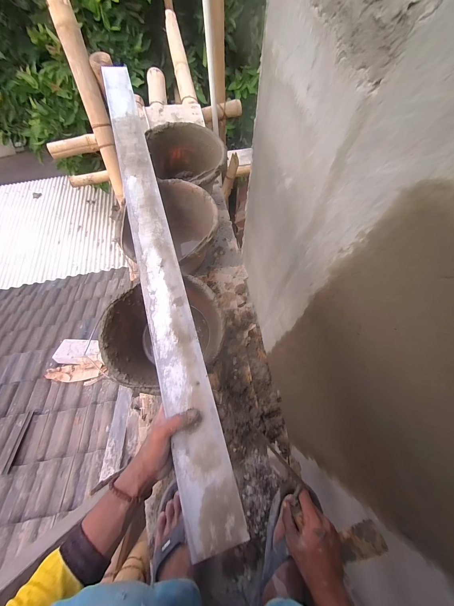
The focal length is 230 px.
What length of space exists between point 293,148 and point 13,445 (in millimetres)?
2494

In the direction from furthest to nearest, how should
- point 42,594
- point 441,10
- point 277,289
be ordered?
1. point 277,289
2. point 441,10
3. point 42,594

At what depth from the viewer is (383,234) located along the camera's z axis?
19.34 inches

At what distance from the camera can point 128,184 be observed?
523 mm

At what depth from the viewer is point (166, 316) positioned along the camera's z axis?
407 millimetres

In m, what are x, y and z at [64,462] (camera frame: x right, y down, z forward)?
(-1.104, 1.085, 1.577)

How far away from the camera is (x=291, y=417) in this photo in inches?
55.85

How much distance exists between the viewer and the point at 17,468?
1.584 m

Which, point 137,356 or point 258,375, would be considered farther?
point 258,375

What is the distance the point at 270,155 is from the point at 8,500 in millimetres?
2490

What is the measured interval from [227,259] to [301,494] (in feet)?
1.895

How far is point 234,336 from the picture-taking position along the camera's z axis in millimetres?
597

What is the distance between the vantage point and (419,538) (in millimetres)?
538

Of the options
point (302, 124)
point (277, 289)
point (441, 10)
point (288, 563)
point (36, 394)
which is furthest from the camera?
point (36, 394)

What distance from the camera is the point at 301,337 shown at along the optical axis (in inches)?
43.21

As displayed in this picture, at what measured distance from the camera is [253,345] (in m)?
0.617

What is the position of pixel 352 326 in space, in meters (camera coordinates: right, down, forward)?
(0.355, 0.067, 0.656)

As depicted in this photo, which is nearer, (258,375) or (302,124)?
(258,375)

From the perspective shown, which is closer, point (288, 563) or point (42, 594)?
point (42, 594)

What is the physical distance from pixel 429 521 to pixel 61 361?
2420mm

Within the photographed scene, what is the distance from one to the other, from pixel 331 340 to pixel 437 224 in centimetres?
49.6

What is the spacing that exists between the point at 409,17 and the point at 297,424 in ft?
5.077

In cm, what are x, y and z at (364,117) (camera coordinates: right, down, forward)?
(28.5, -38.5, 48.1)
